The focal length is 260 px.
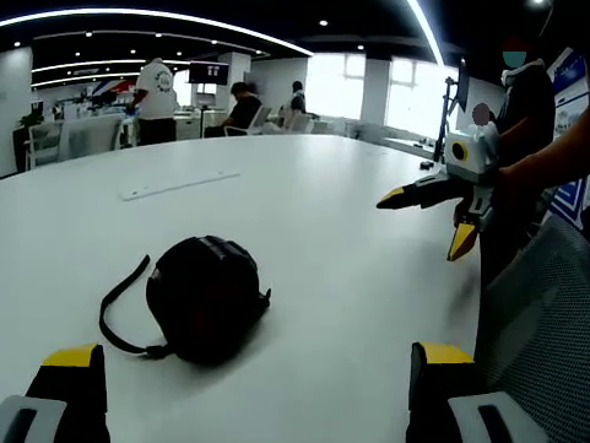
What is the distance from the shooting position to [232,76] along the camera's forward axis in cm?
597.6

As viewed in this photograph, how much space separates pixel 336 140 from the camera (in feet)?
5.117

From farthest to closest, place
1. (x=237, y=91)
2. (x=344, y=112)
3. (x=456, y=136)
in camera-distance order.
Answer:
(x=344, y=112)
(x=237, y=91)
(x=456, y=136)

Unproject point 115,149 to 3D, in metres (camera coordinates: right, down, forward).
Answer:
(-0.950, -0.392, 1.120)

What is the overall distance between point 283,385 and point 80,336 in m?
0.179

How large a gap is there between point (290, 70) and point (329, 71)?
109.7 centimetres

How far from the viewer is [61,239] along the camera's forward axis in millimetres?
266

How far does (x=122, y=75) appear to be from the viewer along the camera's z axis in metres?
4.772

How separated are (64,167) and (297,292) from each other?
0.845m

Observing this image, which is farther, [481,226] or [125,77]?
[125,77]

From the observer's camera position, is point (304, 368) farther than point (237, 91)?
No

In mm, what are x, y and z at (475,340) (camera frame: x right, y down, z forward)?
(196, 125, 209)

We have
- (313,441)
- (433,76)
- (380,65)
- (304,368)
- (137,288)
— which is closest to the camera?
(313,441)

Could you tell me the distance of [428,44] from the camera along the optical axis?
147.96 inches

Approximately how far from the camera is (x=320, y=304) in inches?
9.88

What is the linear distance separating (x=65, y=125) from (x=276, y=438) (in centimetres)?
119.1

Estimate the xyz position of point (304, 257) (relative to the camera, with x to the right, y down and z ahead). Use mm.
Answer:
(13, 45, 329)

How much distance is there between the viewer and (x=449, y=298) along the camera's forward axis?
0.896 ft

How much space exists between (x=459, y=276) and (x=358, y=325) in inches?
7.95

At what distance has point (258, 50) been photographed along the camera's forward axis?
18.961ft

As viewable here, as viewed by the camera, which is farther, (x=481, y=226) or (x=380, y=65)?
(x=380, y=65)

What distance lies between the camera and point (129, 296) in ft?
0.702

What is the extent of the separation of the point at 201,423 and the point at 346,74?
6.447m
